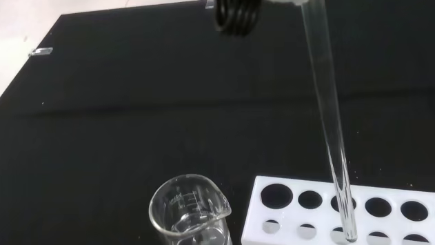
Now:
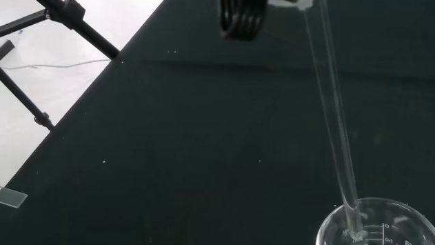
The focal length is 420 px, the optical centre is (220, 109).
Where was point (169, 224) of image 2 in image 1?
[54, 237]
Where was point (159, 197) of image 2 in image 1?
[43, 219]
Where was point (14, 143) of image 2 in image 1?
out of view
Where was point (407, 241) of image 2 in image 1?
[208, 199]
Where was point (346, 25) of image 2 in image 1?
[179, 67]
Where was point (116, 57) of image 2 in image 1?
out of view
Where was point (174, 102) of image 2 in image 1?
[47, 144]
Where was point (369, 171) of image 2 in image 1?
[198, 167]
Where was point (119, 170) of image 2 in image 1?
[5, 206]
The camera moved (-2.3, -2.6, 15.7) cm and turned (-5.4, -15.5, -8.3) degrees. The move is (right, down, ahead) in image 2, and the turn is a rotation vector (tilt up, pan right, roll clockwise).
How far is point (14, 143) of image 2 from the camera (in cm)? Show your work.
Match in image 1: out of view, so can't triangulate
Estimated depth ≈ 170.6 cm
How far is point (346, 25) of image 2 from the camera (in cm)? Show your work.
Match in image 1: (179, 67)
Lens distortion: small
Without the rotation = (179, 67) rotated by (5.4, 15.5, 8.3) degrees = (303, 28)
Shift in x = 303 - 346 = -43 px
Pixels from centre = 303 - 220 = 83 px
Depth = (focal length × move right - pixels from centre × move ahead) / shift = (420 × (-2.3) - 83 × 15.7) / (-43) = (-966 - 1303.1) / (-43) = -2269.1 / (-43) = 52.8 cm
